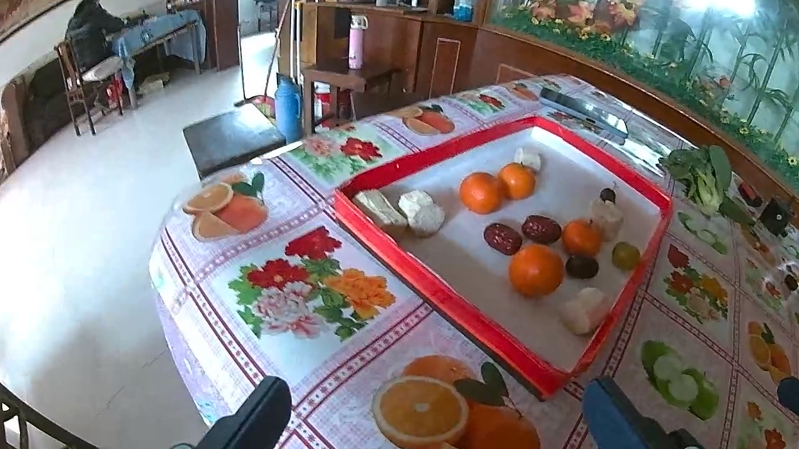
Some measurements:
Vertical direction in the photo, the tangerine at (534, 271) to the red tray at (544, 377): down.
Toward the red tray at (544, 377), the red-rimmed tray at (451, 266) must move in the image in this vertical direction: down.
